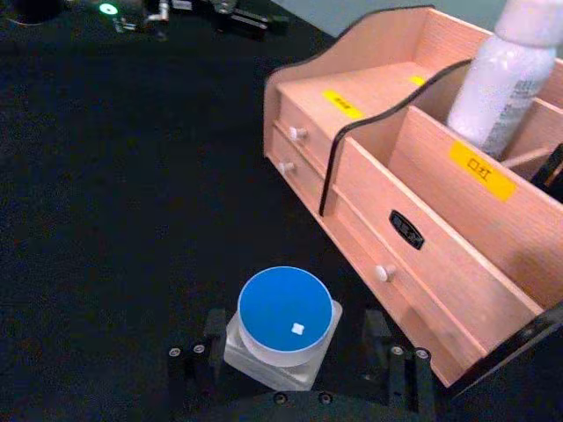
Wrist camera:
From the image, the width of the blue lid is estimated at 52 millimeters.
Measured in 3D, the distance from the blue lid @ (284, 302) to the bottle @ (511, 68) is 191 millimeters.
